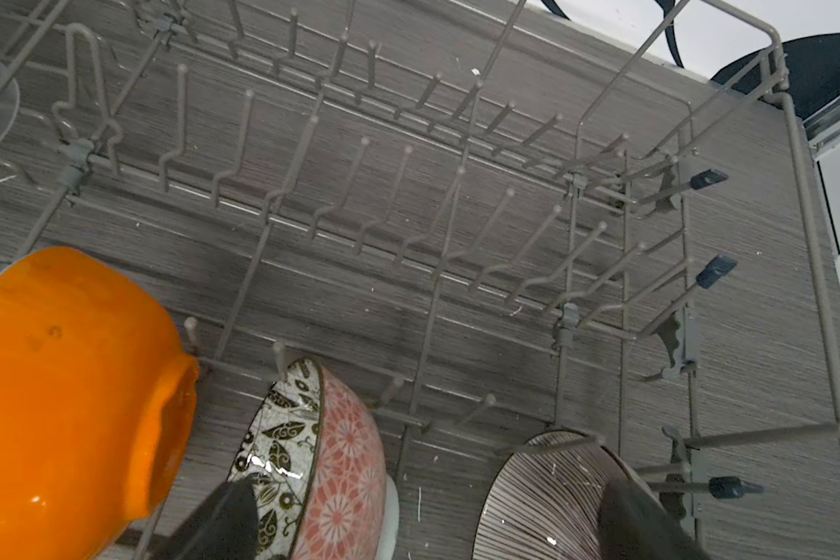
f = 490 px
Distance from the claw tips to the floral bowl at x=324, y=488 is estimated at 8.0 centimeters.
The Euclidean distance from the gripper fingertips to the orange bowl at x=23, y=433 is 12.7 centimeters.
